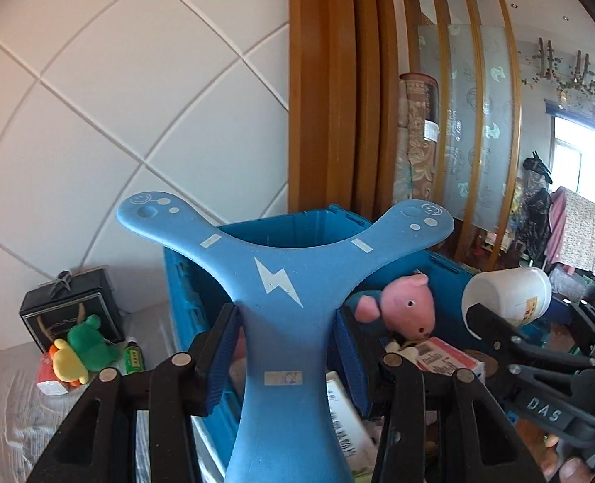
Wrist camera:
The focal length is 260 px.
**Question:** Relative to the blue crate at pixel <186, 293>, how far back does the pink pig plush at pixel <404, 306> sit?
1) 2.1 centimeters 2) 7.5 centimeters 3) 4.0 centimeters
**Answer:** 2) 7.5 centimeters

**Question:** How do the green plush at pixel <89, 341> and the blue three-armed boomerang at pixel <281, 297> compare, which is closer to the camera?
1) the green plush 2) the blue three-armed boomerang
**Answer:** 2) the blue three-armed boomerang

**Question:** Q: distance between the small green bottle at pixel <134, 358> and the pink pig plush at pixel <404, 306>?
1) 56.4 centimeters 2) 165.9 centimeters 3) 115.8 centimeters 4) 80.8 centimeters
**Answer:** 1) 56.4 centimeters

